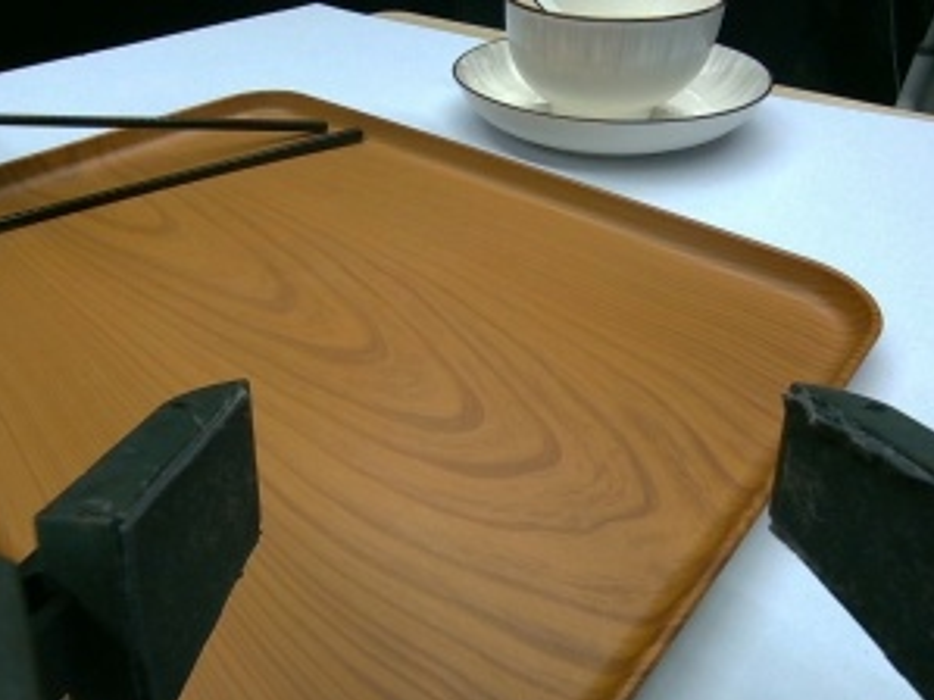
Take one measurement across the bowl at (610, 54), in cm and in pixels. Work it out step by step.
Real size ≈ 9.9 cm
Opposite edges: (513, 59), (707, 59)
Size in the image = 707 - 513 = 194 px
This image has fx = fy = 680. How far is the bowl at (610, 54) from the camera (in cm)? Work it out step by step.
Depth = focal length × real size / size in the image = 680 × 9.9 / 194 = 34.7 cm
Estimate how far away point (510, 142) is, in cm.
38.8
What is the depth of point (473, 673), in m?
0.150
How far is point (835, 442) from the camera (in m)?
0.085
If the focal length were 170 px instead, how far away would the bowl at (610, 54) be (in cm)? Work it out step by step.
Depth = focal length × real size / size in the image = 170 × 9.9 / 194 = 8.7 cm
